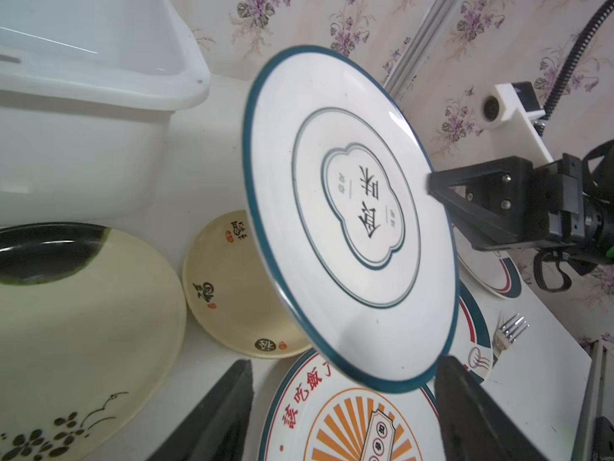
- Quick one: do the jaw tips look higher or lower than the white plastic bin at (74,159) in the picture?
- lower
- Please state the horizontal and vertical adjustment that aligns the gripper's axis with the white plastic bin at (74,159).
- 17.7 cm to the left / 3.2 cm up
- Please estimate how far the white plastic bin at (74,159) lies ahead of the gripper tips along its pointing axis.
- roughly 12.2 cm
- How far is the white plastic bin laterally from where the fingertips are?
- 17.7 cm to the left
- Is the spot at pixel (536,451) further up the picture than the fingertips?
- no
